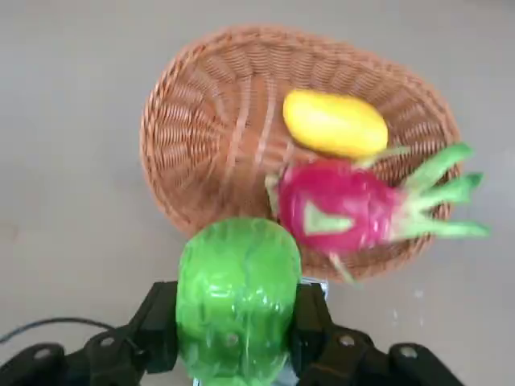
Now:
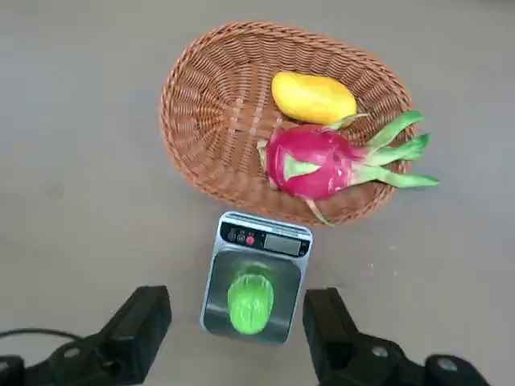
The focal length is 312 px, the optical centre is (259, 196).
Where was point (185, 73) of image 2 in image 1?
[173, 90]
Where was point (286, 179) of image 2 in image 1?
[307, 233]
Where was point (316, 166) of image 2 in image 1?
[347, 220]
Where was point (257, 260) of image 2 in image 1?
hidden
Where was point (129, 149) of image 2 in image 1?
[102, 181]
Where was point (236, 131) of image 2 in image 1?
[236, 160]
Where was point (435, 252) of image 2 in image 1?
[469, 299]
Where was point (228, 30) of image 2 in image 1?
[230, 38]
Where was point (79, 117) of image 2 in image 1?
[37, 141]
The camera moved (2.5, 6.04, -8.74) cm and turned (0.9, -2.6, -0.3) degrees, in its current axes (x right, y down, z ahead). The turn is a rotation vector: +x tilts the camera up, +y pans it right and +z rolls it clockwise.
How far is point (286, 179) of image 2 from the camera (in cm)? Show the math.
Same point in image 1: (307, 233)
Lens distortion: small
Corrected for the turn = (307, 233) rotated by (-0.9, 2.6, 0.3) degrees = (322, 239)
Shift in y = 239 - 179 = 60 px
Pixels from centre = 239 - 196 = 43 px
Depth = (focal length · move down - pixels from centre · move ahead) / shift = (312 · 6.04 - 43 · (-8.74)) / 60 = (1884.48 - (-375.82)) / 60 = 2260.3 / 60 = 37.7 cm
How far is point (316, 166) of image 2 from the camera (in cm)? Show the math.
Same point in image 1: (347, 220)
Lens distortion: small
Corrected for the turn = (347, 220) rotated by (-0.9, 2.6, 0.3) degrees = (362, 226)
Shift in y = 226 - 166 = 60 px
Pixels from centre = 226 - 196 = 30 px
Depth = (focal length · move down - pixels from centre · move ahead) / shift = (312 · 6.04 - 30 · (-8.74)) / 60 = (1884.48 - (-262.2)) / 60 = 2146.68 / 60 = 35.8 cm
